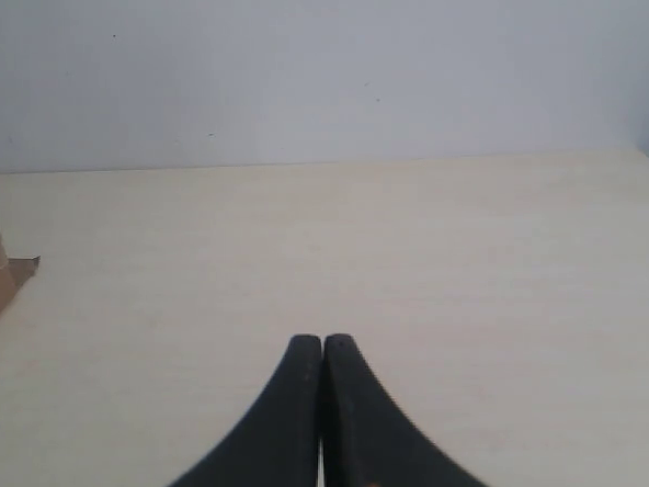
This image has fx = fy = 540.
Which is further off, the spot at pixel (x=125, y=228) or the spot at pixel (x=403, y=382)? That's the spot at pixel (x=125, y=228).
Find the distance between the spot at pixel (x=451, y=114) and the camera. In inches, please. 26.0 in or so.
How far is the spot at pixel (x=403, y=382) located from the spot at pixel (x=390, y=346) in inches? It comes to 1.4 in.
The spot at pixel (x=133, y=296) vs the spot at pixel (x=453, y=218), which is nearer the lens? Should be the spot at pixel (x=133, y=296).
From the camera, how far is the spot at pixel (x=474, y=65) in inches? Somewhere near 24.7 in.
From the camera, how far is the spot at pixel (x=390, y=346) in inches? Looks like 16.0 in.
